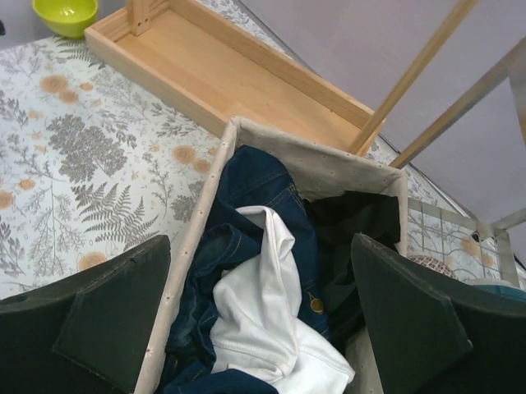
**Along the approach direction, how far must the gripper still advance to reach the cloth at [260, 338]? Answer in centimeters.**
Around 3.4 cm.

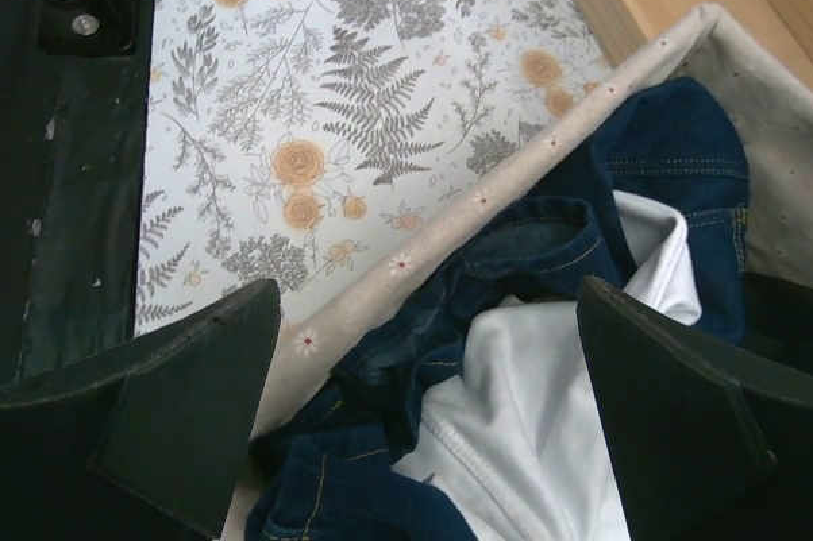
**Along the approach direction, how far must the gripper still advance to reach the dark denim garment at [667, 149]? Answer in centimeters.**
Around 16.1 cm.

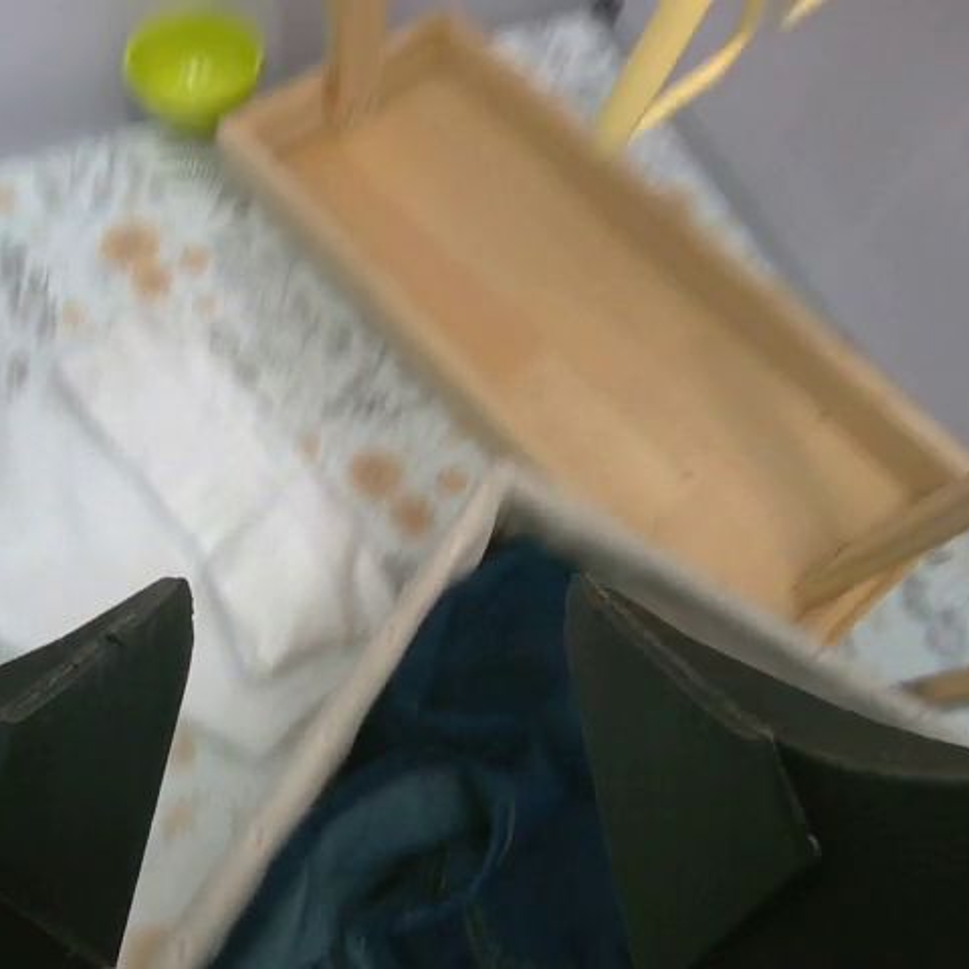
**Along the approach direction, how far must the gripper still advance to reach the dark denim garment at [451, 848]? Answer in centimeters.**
Around 2.7 cm.

